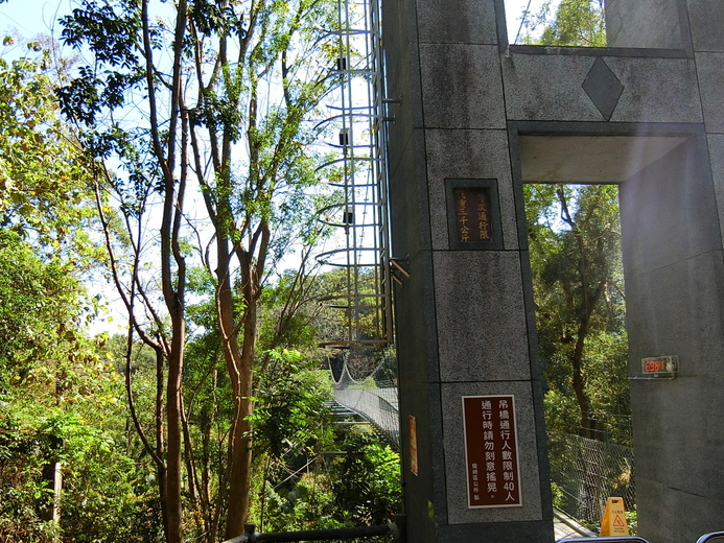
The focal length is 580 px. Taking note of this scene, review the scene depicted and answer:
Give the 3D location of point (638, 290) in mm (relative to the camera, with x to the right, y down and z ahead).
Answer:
(2941, 220, 6213)

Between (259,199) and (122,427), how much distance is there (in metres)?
11.3

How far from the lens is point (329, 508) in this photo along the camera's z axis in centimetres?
799

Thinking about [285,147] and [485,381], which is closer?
[485,381]

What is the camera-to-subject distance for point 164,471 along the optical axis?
7101mm

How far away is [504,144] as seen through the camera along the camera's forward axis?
4901mm

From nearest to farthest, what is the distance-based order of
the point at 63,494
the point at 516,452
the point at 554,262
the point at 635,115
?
1. the point at 516,452
2. the point at 635,115
3. the point at 63,494
4. the point at 554,262

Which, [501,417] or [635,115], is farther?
[635,115]

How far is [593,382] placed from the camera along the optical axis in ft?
48.0

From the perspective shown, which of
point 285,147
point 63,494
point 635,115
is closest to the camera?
point 635,115

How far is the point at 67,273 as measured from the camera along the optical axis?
1004 cm

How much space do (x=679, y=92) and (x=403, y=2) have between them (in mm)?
2544

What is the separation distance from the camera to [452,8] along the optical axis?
508 cm

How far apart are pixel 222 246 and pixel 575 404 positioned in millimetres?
10463

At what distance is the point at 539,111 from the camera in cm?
505

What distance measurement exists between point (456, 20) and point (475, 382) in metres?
3.01

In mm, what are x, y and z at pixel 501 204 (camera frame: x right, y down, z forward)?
(1132, -534, 4781)

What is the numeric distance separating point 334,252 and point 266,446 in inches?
139

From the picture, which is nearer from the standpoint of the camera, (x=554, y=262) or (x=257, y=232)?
(x=257, y=232)

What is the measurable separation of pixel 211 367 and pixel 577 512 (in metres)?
6.46

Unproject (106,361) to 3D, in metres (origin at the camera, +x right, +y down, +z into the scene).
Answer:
(-5.18, 1.84, 11.51)

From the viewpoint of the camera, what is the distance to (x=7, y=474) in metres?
8.44

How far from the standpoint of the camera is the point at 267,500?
1023 centimetres
